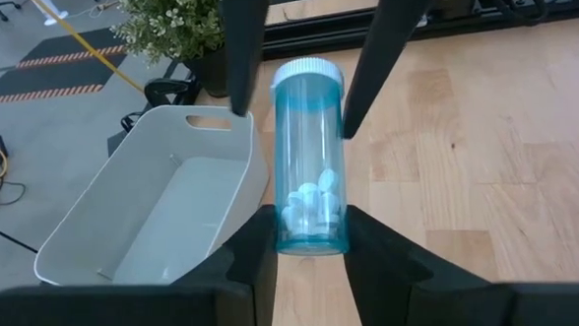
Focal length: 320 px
Question: distance camera the pale-blue medicine bottle at 309,153
Answer: 99 mm

Question: Say the depth of the white bin at 94,232.
Answer: 293 mm

Question: How far off is the point at 485,89 from whoever took this picture?
Answer: 354 mm

Question: Tell me if the point at 296,187 is nearer to the camera than 230 mm.
Answer: yes

Question: Work out how far the point at 21,207 is from the camera's viewpoint.
Answer: 1716 mm

